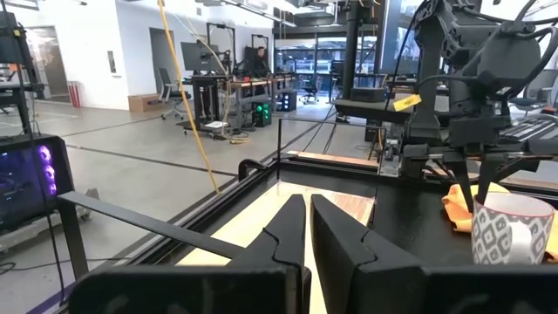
Operator: Checking: how far is the lit screen at (26,178) from my camera right now? Answer in cm.
Robot: 173 cm
Operator: What's the depth of the white wall at (88,44) in this frame? Answer in cm.
Robot: 512 cm
Operator: Pixel (12,118): more than 500 cm from the lens or not?
Robot: no
Operator: Estimate depth: pixel (492,221). Answer in cm.
Robot: 35 cm
Operator: Which is farther from the spot the photo was taken from, pixel (116,128) or pixel (143,44)?
Robot: pixel (143,44)
